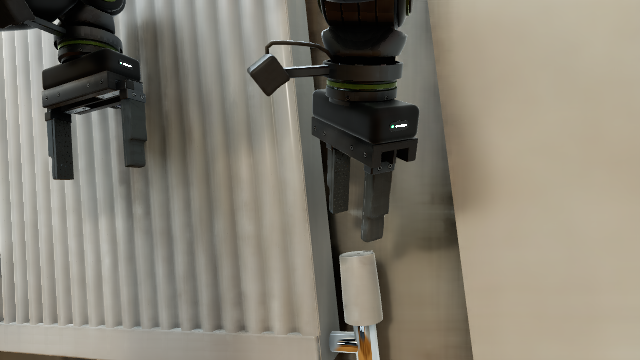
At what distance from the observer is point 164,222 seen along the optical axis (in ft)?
1.51

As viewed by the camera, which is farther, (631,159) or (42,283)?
(42,283)

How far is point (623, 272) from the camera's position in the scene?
0.26 meters

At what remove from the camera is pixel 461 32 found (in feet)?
1.01

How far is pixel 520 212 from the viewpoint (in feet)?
0.94

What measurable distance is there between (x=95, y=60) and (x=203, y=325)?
329mm

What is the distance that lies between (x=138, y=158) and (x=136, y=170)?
97 mm

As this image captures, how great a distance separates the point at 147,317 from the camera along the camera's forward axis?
46.6 cm

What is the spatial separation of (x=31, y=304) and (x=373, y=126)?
0.61 meters

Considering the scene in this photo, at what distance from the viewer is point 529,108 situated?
28.7 centimetres

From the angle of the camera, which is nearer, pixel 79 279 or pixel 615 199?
pixel 615 199

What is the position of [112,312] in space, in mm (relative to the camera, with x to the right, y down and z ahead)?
(-286, 183, 489)

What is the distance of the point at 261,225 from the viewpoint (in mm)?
413

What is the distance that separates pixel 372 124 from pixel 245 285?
25.1 cm

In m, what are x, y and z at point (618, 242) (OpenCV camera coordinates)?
(0.222, 0.046, 0.264)

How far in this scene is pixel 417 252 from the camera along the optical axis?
0.44 meters

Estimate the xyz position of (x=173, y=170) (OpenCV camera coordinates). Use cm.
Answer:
(-18.8, -1.2, 45.5)

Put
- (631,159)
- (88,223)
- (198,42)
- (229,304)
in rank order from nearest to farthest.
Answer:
(631,159)
(229,304)
(198,42)
(88,223)

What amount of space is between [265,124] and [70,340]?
437 millimetres

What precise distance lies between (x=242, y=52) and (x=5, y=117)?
467mm

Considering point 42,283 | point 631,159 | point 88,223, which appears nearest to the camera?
point 631,159

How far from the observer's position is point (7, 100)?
585 mm

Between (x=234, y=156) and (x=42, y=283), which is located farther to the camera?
(x=42, y=283)
